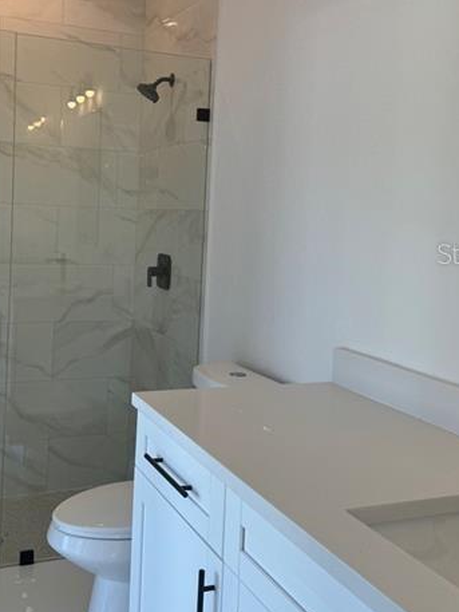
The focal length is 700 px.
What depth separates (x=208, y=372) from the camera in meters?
2.34

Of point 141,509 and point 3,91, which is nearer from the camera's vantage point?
point 141,509

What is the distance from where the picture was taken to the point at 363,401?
1.79 meters

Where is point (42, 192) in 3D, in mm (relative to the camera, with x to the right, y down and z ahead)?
(-797, -484, 2919)

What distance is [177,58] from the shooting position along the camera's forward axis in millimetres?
2865

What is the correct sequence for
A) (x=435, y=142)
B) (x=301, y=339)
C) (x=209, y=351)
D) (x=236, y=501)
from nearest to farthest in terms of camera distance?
(x=236, y=501) → (x=435, y=142) → (x=301, y=339) → (x=209, y=351)

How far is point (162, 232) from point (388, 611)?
2.28 meters

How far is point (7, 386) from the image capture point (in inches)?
119

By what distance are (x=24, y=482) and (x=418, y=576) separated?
2473mm

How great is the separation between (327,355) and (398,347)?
0.31 metres

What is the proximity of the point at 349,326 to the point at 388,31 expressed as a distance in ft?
2.52

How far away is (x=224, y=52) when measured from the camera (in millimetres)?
2612

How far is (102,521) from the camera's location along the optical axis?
2136 millimetres

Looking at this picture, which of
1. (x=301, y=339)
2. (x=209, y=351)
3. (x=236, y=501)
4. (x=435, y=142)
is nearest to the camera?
(x=236, y=501)

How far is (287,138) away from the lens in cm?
222

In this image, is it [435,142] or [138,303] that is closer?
[435,142]

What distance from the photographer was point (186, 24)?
2.90 m

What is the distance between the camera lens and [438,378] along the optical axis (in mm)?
1623

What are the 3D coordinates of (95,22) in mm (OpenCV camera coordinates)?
(-630, -1340, 3200)

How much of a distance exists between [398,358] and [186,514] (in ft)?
2.09

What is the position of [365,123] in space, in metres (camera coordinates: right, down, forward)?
(0.36, -0.48, 1.85)

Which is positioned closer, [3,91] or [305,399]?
[305,399]

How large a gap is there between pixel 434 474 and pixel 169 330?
181cm
